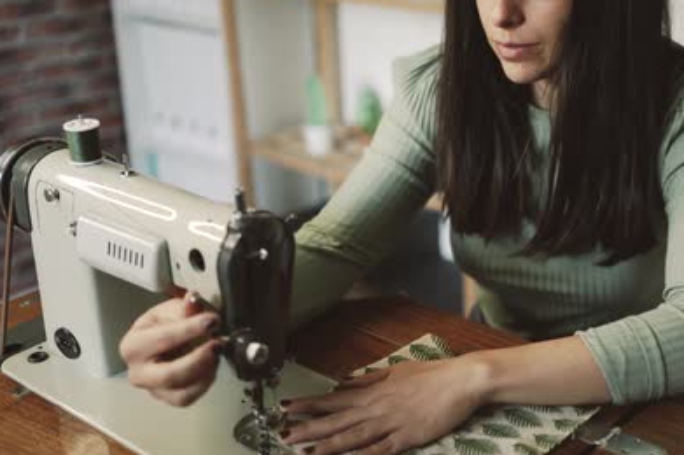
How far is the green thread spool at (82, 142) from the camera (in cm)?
111.0
